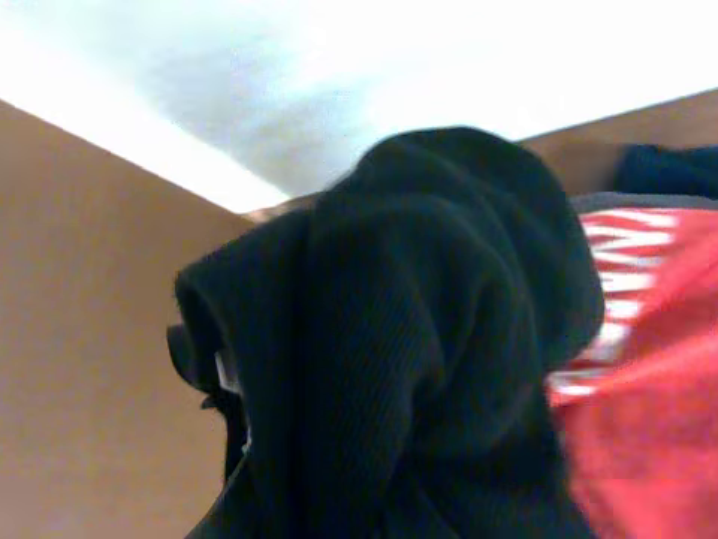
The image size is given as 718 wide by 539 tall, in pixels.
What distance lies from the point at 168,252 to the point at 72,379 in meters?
0.134

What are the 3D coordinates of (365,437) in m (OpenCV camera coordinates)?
(0.001, 0.024, 0.069)

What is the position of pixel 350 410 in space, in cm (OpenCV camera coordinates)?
(-0.1, 2.0, 7.0)

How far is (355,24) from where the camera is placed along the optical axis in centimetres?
29.6

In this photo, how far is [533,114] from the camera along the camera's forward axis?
14.99 inches

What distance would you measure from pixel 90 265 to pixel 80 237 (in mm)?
22

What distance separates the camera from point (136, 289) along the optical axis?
1.255 feet

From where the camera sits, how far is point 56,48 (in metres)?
0.309

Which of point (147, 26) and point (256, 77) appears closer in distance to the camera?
point (147, 26)

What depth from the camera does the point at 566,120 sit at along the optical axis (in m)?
0.388

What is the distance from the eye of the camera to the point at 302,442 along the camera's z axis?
0.071 metres

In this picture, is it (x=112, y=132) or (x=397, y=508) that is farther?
(x=112, y=132)

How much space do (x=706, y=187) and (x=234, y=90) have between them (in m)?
0.321

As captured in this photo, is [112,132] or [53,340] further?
[112,132]

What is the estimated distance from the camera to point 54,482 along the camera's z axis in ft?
1.001

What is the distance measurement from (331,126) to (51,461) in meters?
0.317

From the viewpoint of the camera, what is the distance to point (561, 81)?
0.346 meters
